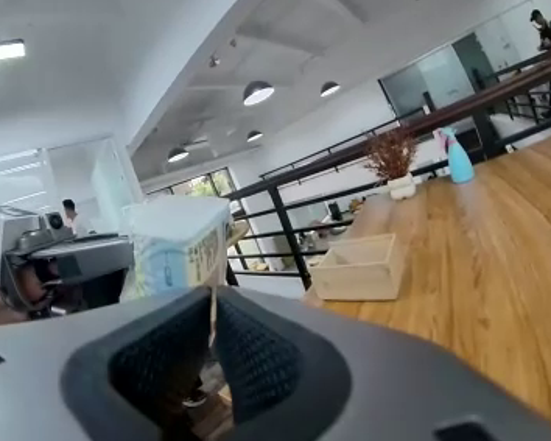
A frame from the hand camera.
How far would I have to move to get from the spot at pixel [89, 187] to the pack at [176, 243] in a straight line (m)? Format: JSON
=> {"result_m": 3.498}
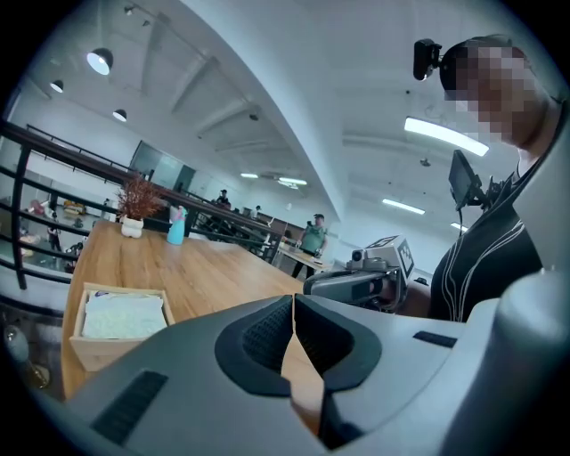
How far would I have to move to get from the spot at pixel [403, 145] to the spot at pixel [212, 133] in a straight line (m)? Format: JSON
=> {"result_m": 6.332}
